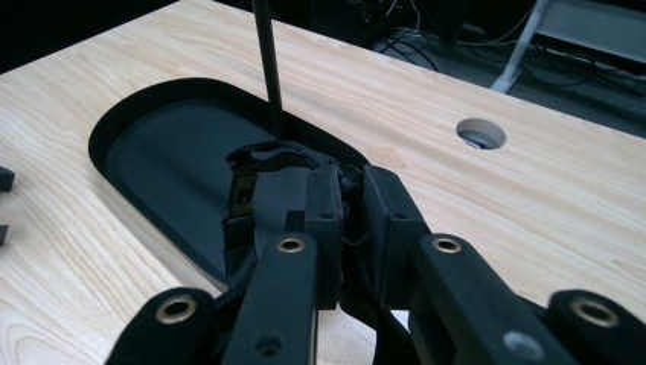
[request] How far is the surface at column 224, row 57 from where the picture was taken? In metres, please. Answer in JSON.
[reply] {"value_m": 0.454}
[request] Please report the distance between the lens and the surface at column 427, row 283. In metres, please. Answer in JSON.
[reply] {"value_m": 0.067}
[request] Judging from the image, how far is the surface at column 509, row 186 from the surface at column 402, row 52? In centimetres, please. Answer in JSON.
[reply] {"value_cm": 159.0}
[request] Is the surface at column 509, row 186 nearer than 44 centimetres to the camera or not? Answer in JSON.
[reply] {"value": true}
